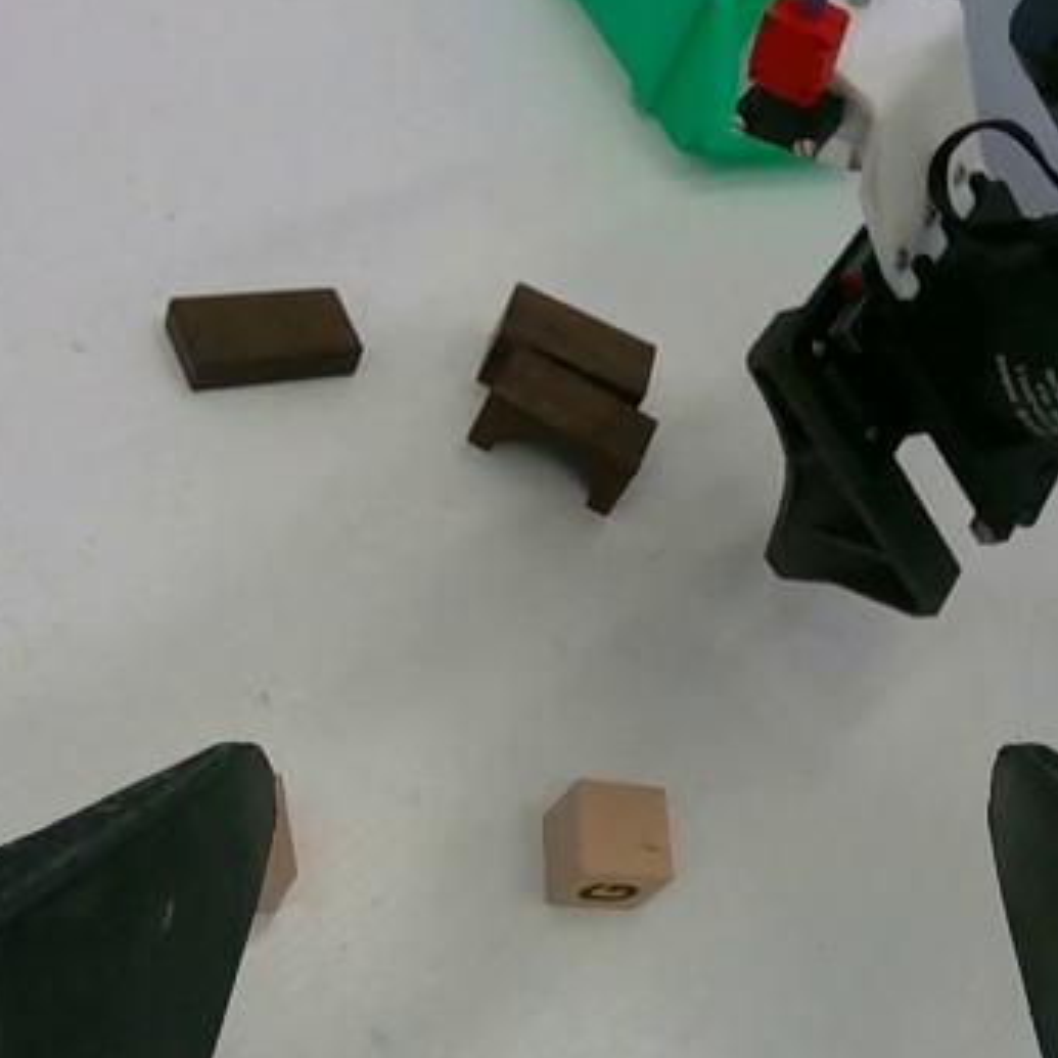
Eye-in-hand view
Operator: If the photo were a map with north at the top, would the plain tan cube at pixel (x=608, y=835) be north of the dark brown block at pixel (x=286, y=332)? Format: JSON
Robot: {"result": "no"}
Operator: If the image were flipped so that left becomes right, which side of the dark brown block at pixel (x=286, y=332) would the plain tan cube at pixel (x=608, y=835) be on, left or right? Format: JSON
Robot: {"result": "left"}
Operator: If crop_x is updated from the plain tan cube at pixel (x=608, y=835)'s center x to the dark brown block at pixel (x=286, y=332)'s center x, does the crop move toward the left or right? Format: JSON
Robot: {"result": "left"}
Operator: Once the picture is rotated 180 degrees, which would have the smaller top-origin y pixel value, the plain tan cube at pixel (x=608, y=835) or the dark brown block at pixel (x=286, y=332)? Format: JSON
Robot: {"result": "the plain tan cube"}
